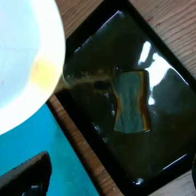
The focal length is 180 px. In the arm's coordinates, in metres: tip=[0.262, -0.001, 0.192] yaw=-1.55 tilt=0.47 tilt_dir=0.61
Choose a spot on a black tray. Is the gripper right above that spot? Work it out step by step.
Black tray: at (177, 136)
Going straight down, the gripper lands at: (155, 114)
Gap right in the image ~ 0.034 m
Gap up in the image ~ -0.035 m
Image right, in the arm's axes = (cos(yaw), sin(yaw)) = (cos(-1.55), sin(-1.55)) = (0.021, -1.000)
Image up, in the arm's axes = (-sin(yaw), cos(yaw)) = (1.000, 0.021)
Move = gap right * image right + gap up * image up = 0.034 * (0.021, -1.000) + (-0.035) * (1.000, 0.021) = (-0.034, -0.035) m
New position = tip + move = (0.262, -0.001) + (-0.034, -0.035) = (0.228, -0.036) m
Distance to move = sqrt((-0.034)**2 + (-0.035)**2) = 0.049 m
Lined up (within 0.02 m)? 0.049 >= 0.02, so no
